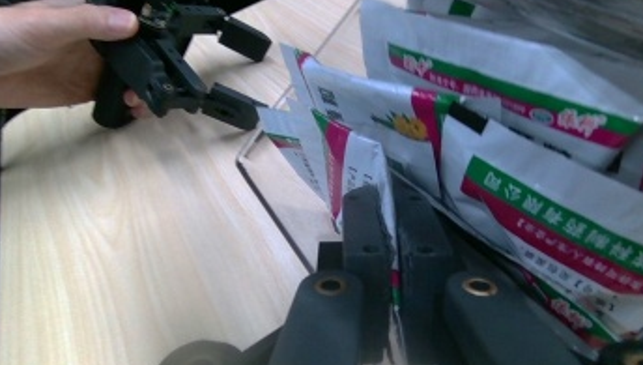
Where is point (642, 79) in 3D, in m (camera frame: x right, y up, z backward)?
(0.059, 0.019, -0.072)

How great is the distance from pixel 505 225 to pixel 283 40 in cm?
32.4

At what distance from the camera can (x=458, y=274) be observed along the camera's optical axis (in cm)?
7.2

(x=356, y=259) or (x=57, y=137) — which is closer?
(x=356, y=259)

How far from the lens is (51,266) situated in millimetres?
256

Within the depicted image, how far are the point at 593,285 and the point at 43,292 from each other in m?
0.274

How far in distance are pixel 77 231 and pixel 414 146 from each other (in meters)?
0.254

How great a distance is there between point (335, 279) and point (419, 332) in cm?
2.2

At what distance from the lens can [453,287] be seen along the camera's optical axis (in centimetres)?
6.8

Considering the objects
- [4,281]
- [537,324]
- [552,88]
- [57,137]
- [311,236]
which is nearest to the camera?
[537,324]

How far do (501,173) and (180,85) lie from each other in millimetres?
227

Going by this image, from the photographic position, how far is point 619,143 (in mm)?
77

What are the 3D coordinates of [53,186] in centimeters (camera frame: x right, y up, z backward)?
(-19.9, -0.3, -31.4)

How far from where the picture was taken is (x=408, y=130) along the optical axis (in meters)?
0.110

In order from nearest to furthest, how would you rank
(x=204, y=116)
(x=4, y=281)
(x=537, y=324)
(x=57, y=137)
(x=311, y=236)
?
(x=537, y=324) < (x=311, y=236) < (x=4, y=281) < (x=204, y=116) < (x=57, y=137)

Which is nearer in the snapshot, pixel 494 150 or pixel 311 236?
pixel 494 150

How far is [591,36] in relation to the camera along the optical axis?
0.080 metres

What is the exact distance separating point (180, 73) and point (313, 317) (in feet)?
0.784

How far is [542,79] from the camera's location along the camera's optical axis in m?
0.082

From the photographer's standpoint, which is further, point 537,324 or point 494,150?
point 494,150

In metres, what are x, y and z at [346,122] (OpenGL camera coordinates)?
(0.007, 0.017, -0.114)

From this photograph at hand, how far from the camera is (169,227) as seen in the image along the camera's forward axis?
9.96 inches

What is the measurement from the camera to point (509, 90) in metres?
0.087
